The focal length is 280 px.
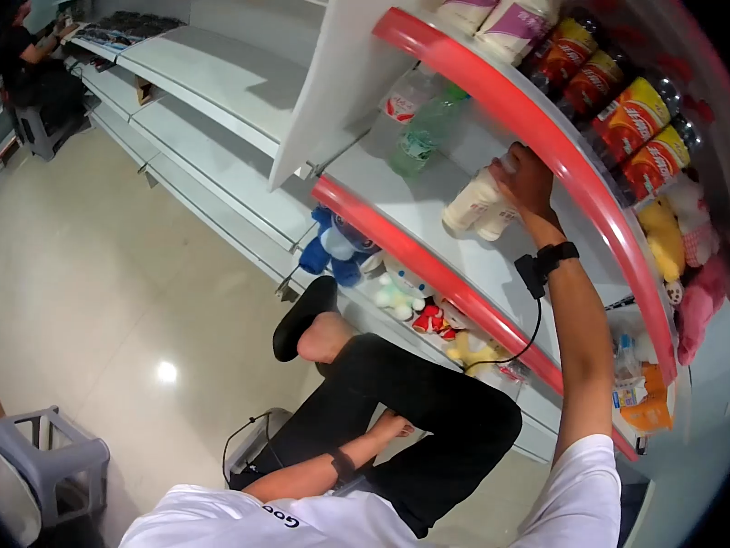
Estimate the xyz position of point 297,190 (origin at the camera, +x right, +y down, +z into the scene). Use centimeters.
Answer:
(-19.0, -23.7, 75.8)

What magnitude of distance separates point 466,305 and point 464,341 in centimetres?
26.0

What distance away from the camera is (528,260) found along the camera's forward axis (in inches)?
14.84

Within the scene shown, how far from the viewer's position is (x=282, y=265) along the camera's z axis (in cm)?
97.6

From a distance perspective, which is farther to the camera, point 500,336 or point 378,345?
point 378,345

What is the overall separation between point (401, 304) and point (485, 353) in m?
0.267

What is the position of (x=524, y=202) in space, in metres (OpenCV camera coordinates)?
(0.234, -0.103, 0.351)

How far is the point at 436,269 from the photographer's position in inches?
19.74

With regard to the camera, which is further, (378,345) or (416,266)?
(378,345)

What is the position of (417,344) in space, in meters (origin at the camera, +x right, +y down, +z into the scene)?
(0.150, 0.197, 0.767)

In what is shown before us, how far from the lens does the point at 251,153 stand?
2.524 ft

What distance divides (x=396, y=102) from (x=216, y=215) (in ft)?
2.591

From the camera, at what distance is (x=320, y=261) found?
717 millimetres

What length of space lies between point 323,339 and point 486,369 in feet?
1.744

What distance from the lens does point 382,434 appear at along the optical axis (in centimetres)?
46.3

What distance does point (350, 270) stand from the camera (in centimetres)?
74.0

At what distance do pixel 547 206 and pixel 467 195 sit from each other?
0.137 m

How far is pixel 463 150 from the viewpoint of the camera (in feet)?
2.031

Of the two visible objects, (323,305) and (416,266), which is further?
(323,305)

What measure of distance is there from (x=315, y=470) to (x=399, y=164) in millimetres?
584

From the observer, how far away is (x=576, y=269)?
0.305 meters
